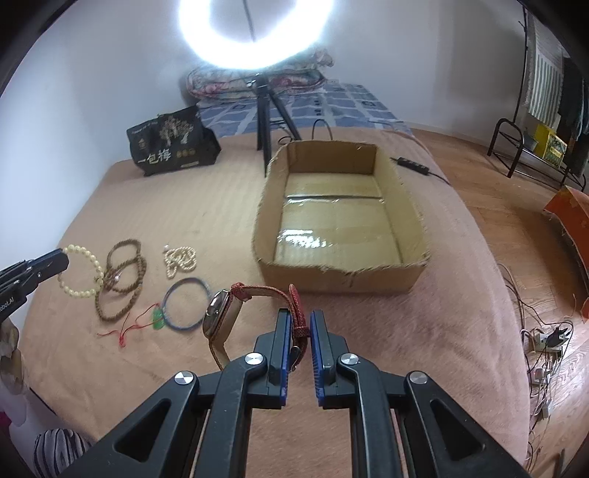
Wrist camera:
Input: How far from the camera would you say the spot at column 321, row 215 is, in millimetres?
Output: Approximately 313mm.
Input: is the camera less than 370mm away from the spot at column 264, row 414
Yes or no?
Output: yes
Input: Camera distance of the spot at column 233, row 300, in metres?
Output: That's 0.118m.
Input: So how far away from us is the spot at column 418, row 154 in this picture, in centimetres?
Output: The camera is 44.7cm from the spot at column 418, row 154.
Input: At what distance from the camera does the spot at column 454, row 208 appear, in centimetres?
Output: That's 32.6cm.
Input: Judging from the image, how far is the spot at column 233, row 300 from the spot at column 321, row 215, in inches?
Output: Around 8.8in, point to point.
